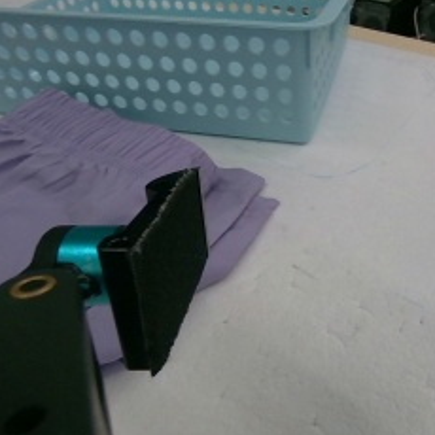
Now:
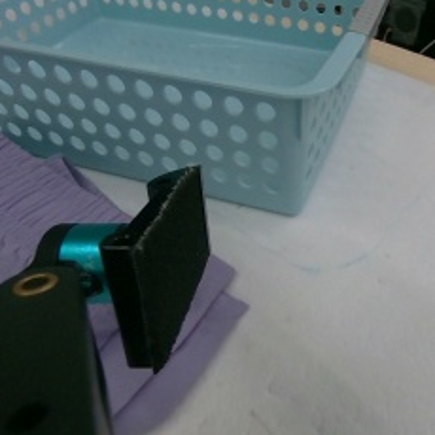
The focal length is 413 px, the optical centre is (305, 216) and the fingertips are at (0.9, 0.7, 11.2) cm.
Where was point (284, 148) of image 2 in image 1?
[296, 78]
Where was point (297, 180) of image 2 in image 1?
[307, 109]
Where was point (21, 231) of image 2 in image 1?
[94, 155]
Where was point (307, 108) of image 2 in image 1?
[314, 40]
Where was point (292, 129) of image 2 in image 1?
[302, 59]
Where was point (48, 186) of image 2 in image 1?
[108, 124]
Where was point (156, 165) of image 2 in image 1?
[188, 113]
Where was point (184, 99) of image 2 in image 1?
[216, 45]
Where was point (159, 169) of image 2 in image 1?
[190, 117]
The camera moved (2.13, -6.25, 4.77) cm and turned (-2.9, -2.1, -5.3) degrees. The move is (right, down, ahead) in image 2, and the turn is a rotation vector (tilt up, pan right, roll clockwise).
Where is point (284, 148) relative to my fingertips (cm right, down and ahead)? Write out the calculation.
Same point in image 1: (296, 78)
Lens distortion: small
With the camera's turn undone = (296, 78) rotated by (2.9, 2.1, 5.3) degrees = (325, 55)
Parallax in y = 55 - 148 = -93 px
Pixels from centre = 55 - 216 = -161 px
Depth = (focal length · move down - pixels from centre · move ahead) / parallax = (413 · (-6.25) - (-161) · 4.77) / (-93) = (-2581.25 - (-767.97)) / (-93) = -1813.28 / (-93) = 19.5 cm
Right of the camera = (x - centre x) · depth / focal length = (284 - 305) · 19.5 / 413 = -1.0 cm
Down from the camera = (y - centre y) · depth / focal length = (148 - 216) · 19.5 / 413 = -3.2 cm
From the fingertips = (right, down, depth) - fingertips = (-1.0, -3.2, 19.5) - (0.9, 0.7, 11.2) = (-1.9, -3.9, 8.3) cm
Is that point where the fingertips would close? no
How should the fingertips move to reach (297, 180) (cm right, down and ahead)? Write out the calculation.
Same point in image 1: (307, 109)
Lens distortion: small
With the camera's turn undone = (307, 109) rotated by (2.9, 2.1, 5.3) degrees = (333, 88)
Parallax in y = 88 - 180 = -92 px
Pixels from centre = 88 - 216 = -128 px
Depth = (focal length · move down - pixels from centre · move ahead) / parallax = (413 · (-6.25) - (-128) · 4.77) / (-92) = (-2581.25 - (-610.56)) / (-92) = -1970.69 / (-92) = 21.4 cm
Right of the camera = (x - centre x) · depth / focal length = (297 - 305) · 21.4 / 413 = -0.4 cm
Down from the camera = (y - centre y) · depth / focal length = (180 - 216) · 21.4 / 413 = -1.9 cm
From the fingertips = (right, down, depth) - fingertips = (-0.4, -1.9, 21.4) - (0.9, 0.7, 11.2) = (-1.3, -2.6, 10.2) cm
Is that point where the fingertips would close? no
